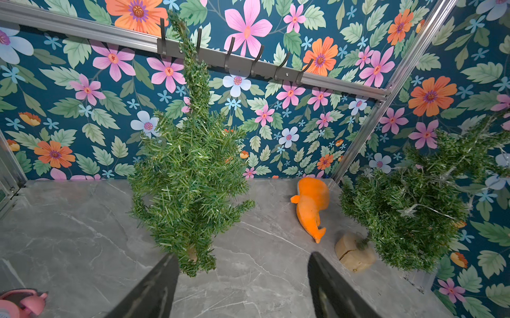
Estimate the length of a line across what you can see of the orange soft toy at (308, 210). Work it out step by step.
Real size ≈ 18.3 cm
Endpoints: (306, 231), (312, 178)
Size in the image = √((312 - 306)² + (231 - 178)²) = 53 px
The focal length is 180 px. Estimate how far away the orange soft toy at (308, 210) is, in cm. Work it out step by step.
Depth = focal length · real size / size in the image = 180 · 18.3 / 53 = 62.2 cm
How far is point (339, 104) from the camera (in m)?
0.678
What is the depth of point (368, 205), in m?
0.432
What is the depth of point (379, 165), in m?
0.733
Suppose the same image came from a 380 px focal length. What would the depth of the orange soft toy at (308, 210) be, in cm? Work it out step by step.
Depth = focal length · real size / size in the image = 380 · 18.3 / 53 = 131.2 cm
